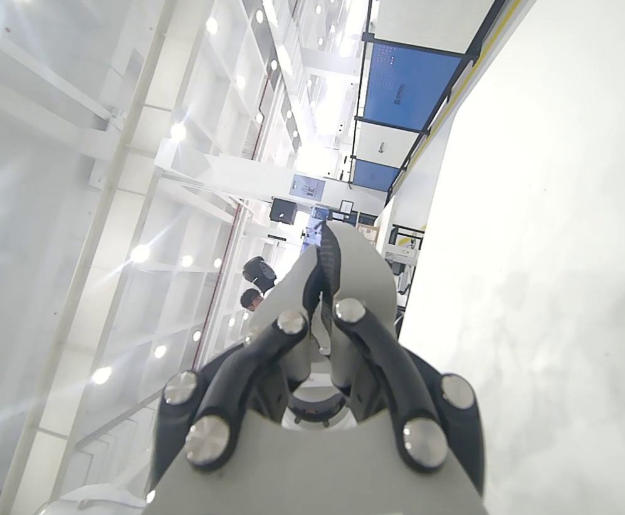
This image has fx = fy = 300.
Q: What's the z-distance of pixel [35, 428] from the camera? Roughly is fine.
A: I'd say 412 centimeters.
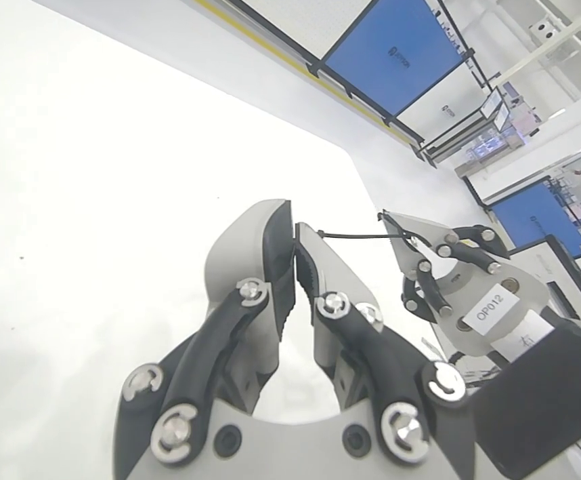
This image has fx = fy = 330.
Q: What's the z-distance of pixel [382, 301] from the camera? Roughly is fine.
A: I'd say 52 centimeters.
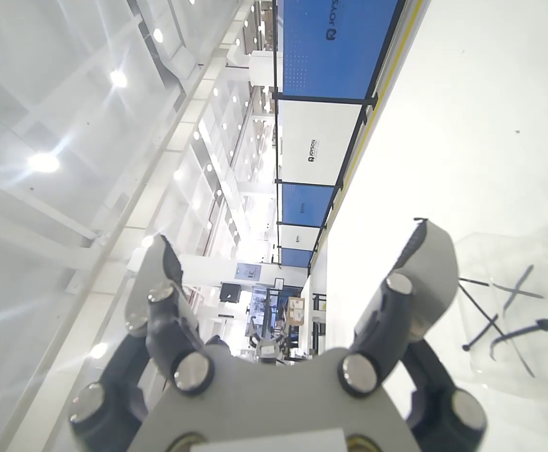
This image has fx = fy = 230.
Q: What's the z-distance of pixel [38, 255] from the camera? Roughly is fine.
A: I'd say 364 centimeters.
